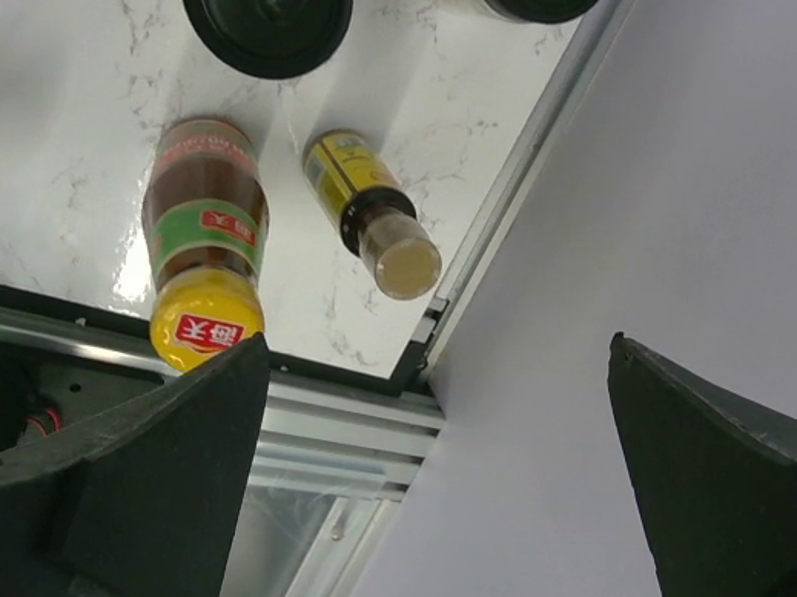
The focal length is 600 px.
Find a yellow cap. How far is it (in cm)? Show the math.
Pixel: (206, 309)
Endpoints: (151, 340), (250, 286)
Size in the image = √((250 − 151)² + (340 − 286)²) = 113 px
Real size ≈ 3.3 cm
Distance = focal length × real size / size in the image = 600 × 3.3 / 113 = 17.5 cm
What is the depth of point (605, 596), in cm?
31.6
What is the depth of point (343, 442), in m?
0.464
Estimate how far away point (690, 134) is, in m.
0.356
